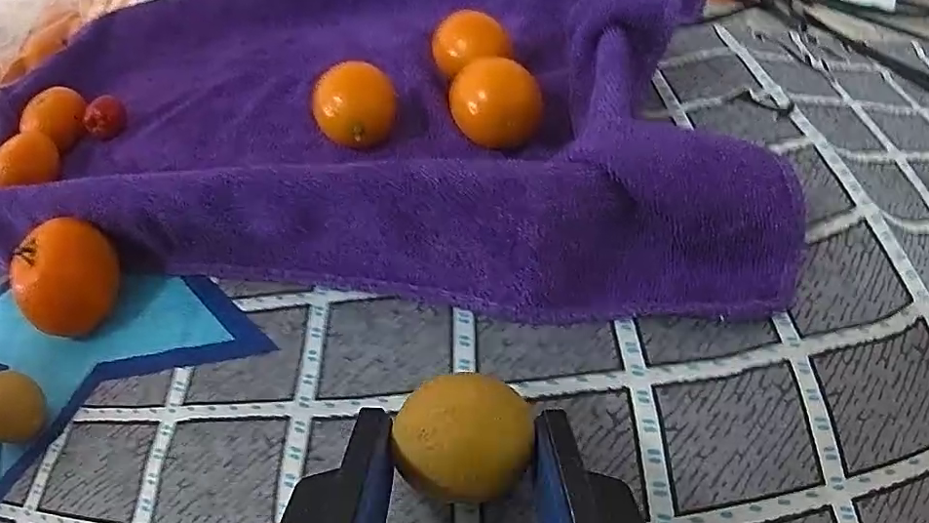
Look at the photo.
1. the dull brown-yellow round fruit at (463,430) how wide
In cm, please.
2.6 cm
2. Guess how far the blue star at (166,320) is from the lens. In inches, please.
7.0 in
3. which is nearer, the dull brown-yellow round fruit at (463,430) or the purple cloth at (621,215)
the dull brown-yellow round fruit
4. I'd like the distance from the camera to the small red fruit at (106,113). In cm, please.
25.6 cm
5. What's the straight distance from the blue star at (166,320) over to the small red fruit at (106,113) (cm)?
14.8 cm
